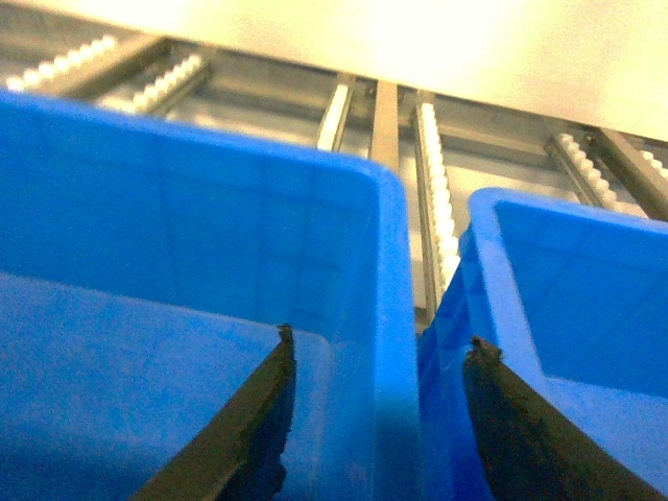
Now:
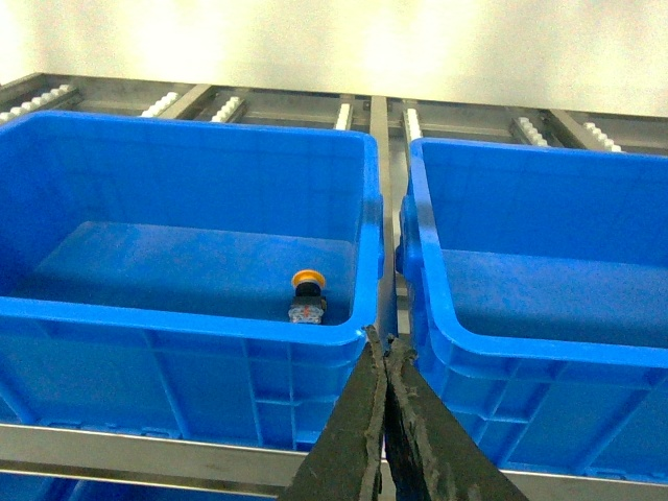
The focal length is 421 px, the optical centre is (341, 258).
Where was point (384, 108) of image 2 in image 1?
[394, 99]
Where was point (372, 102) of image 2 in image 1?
[378, 89]
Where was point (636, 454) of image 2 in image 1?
out of view
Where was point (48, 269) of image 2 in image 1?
out of view
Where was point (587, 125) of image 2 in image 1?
[643, 155]
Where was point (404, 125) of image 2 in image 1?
[416, 125]
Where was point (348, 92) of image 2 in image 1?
[350, 71]
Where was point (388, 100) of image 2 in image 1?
[399, 89]
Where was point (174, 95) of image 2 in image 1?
[112, 42]
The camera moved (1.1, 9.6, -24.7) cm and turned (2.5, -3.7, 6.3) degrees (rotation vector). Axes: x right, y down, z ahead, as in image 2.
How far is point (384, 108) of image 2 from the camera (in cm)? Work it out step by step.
Same point in image 1: (394, 99)
Lens distortion: small
Corrected for the turn = (394, 99) rotated by (-2.5, 3.7, -6.3) degrees = (404, 112)
Disparity in x = 404 - 384 = 20 px
Pixels from centre = 404 - 341 = 63 px
Depth = (focal length * move right - pixels from centre * move ahead) / disparity = (421 * 1.1 - 63 * (-24.7)) / 20 = (463.1 - (-1556.1)) / 20 = 2019.2 / 20 = 101.0 cm
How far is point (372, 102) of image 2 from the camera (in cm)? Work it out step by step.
Same point in image 1: (378, 89)
Lens distortion: small
Corrected for the turn = (378, 89) rotated by (-2.5, 3.7, -6.3) degrees = (387, 104)
Disparity in x = 387 - 372 = 15 px
Pixels from centre = 387 - 341 = 46 px
Depth = (focal length * move right - pixels from centre * move ahead) / disparity = (421 * 1.1 - 46 * (-24.7)) / 15 = (463.1 - (-1136.2)) / 15 = 1599.3 / 15 = 106.6 cm
